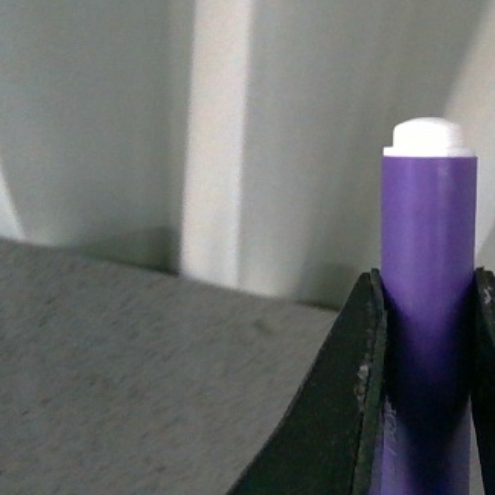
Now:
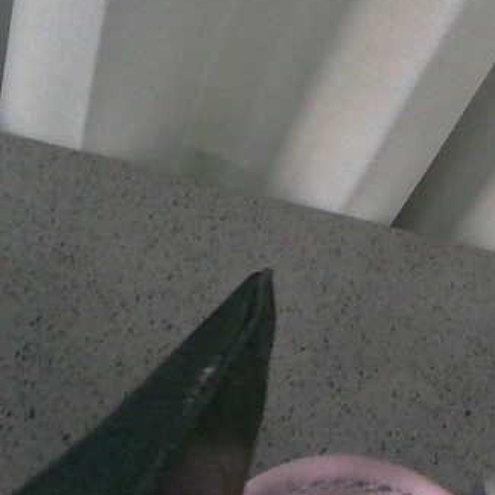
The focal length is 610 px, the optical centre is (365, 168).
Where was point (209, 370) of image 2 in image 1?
on the gripper
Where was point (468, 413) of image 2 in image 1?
out of view
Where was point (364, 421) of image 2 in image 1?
out of view
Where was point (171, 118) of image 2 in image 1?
hidden
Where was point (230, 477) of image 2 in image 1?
on the gripper
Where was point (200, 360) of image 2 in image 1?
on the gripper
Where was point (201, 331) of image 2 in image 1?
on the gripper
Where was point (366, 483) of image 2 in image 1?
out of view
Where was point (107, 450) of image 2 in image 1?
on the gripper
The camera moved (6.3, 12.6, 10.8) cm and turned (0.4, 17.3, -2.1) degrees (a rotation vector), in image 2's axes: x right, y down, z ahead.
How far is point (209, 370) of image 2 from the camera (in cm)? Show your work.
Same point in image 1: it moves with the camera, so can't triangulate
Depth by eye ≈ 7.4 cm
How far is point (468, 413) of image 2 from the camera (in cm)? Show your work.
Same point in image 1: out of view, so can't triangulate
Depth by eye ≈ 29.8 cm
